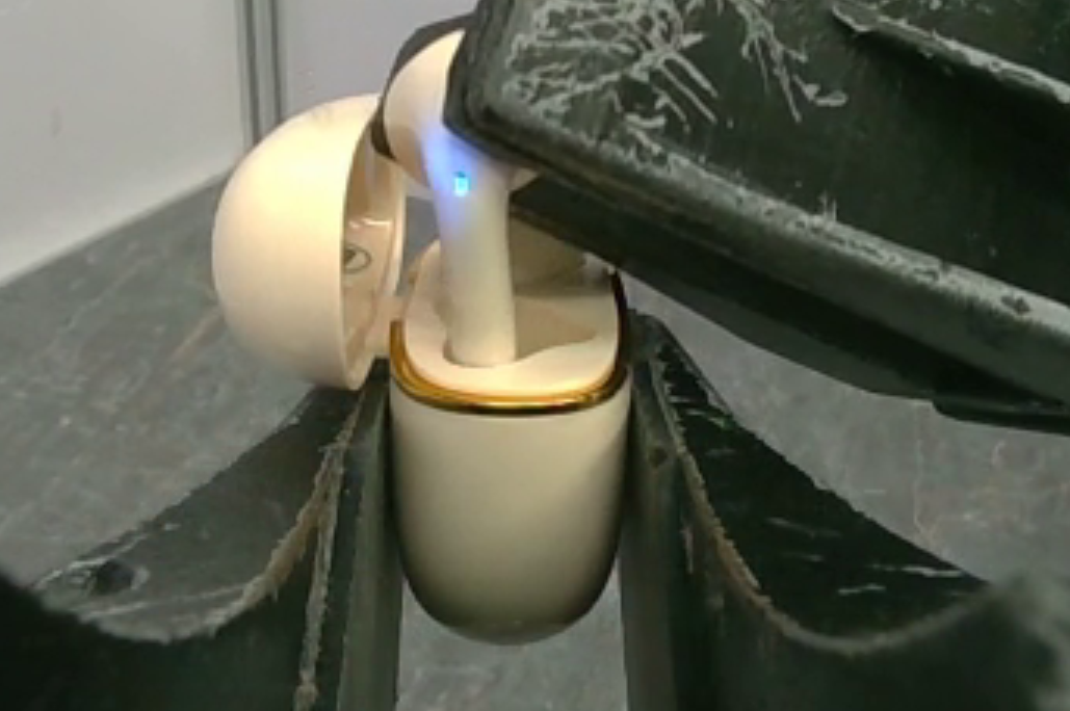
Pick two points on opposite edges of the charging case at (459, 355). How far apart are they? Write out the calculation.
Real span ≈ 5.1 cm
Edge pixels: (296, 119), (608, 570)
Span in the image = √((608 - 296)² + (570 - 119)²) = 548 px
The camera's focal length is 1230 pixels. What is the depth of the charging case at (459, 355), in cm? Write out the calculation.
Distance from the camera = focal length × real span / span in the image = 1230 × 5.1 / 548 = 11.4 cm
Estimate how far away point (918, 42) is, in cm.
11.3
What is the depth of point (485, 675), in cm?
51.7
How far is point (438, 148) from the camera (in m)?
0.11
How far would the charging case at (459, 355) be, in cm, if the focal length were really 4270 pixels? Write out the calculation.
Distance from the camera = focal length × real span / span in the image = 4270 × 5.1 / 548 = 39.7 cm
